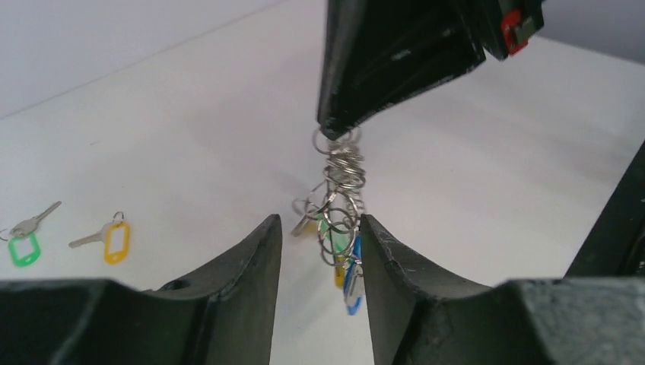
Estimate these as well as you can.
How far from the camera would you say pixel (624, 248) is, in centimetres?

30.6 centimetres

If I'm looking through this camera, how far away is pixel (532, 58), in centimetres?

51.2 centimetres

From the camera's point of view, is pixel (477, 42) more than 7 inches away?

No

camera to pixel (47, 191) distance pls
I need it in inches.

15.4 inches

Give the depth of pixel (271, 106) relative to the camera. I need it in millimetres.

474 millimetres

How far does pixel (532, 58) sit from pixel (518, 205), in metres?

0.312 metres

